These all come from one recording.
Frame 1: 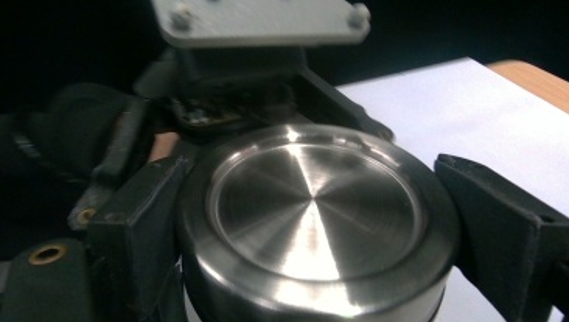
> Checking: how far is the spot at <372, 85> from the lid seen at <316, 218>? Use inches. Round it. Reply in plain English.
Roughly 18 inches.
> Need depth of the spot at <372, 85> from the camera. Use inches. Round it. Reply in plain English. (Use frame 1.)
About 20 inches from the camera.
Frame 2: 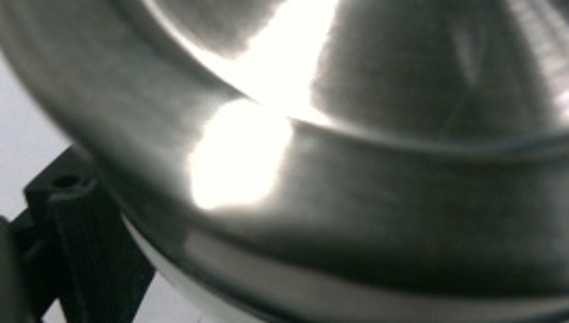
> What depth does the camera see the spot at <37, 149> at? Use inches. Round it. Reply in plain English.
About 10 inches from the camera.
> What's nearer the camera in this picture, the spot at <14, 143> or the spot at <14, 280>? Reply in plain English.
The spot at <14, 280> is closer to the camera.
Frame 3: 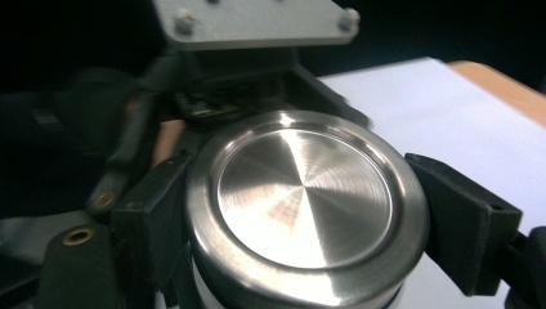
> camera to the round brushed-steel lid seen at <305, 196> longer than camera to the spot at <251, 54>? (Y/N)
N
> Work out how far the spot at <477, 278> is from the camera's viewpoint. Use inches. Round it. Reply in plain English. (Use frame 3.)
It's about 3 inches away.
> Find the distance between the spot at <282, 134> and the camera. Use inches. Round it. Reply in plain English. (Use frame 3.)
Looks like 3 inches.
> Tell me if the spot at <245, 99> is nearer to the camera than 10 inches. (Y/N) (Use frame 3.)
Y
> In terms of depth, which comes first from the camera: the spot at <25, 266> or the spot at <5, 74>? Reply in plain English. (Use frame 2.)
The spot at <25, 266> is closer.
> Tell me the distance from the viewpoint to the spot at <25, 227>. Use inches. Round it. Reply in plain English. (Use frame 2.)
About 3 inches.
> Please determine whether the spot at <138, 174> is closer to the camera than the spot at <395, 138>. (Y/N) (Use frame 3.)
Y
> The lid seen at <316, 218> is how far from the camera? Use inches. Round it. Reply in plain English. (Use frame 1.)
The lid seen at <316, 218> sits about 3 inches away.
